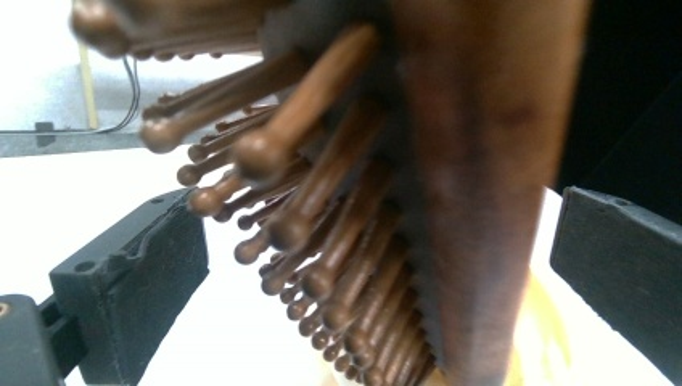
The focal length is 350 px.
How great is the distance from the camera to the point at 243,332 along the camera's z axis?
0.193 m

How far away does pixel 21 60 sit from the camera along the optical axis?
4.439 ft

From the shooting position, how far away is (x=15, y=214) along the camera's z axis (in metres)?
0.220

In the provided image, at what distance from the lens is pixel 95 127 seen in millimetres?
1277

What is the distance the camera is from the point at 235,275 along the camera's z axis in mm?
219

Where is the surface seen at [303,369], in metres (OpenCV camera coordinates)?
(-0.020, 0.094, 0.186)

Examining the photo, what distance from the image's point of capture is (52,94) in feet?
4.361

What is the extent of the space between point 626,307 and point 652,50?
1.033 m

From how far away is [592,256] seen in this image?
84mm

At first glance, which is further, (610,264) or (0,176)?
(0,176)

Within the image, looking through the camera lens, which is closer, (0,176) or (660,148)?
(0,176)

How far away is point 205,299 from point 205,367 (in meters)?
0.039

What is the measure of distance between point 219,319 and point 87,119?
144.9 centimetres

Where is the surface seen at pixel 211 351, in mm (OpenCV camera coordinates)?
(-67, 82, 180)

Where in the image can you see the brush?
[473, 161]

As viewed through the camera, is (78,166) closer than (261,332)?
No

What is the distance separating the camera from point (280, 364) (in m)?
0.185

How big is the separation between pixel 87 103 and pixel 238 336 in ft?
4.666
